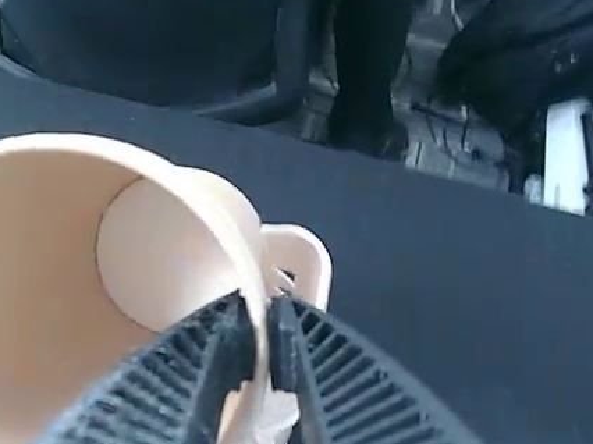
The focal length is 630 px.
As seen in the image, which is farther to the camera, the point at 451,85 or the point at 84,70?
the point at 451,85

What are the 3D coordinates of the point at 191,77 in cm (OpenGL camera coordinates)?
(-10.8, 14.9, -64.4)

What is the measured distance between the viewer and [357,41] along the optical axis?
78.8 cm

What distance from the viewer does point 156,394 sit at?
9.7 centimetres

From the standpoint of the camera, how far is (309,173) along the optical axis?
0.423 m

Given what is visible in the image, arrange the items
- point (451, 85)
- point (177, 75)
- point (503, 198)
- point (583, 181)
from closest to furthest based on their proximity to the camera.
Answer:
point (503, 198) → point (177, 75) → point (583, 181) → point (451, 85)

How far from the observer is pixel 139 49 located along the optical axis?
0.619m

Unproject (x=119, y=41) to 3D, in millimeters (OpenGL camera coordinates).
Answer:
(-174, 177, -614)

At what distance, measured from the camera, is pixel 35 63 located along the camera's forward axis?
2.188ft

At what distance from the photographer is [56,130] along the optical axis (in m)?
0.429

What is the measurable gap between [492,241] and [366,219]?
81 millimetres

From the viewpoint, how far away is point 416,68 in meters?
1.071

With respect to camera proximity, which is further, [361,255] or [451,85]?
[451,85]

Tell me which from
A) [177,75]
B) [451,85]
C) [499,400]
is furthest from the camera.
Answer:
[451,85]

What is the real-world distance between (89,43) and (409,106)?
1.850ft

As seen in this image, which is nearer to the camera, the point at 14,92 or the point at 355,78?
the point at 14,92

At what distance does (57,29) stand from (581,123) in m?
0.675

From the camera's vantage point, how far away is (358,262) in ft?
1.292

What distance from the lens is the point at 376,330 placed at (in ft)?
1.224

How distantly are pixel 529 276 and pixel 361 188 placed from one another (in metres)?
0.119

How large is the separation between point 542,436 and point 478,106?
0.727 metres

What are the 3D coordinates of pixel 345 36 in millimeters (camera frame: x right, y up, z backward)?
(62, 234, -791)

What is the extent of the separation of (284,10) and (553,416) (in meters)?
0.427
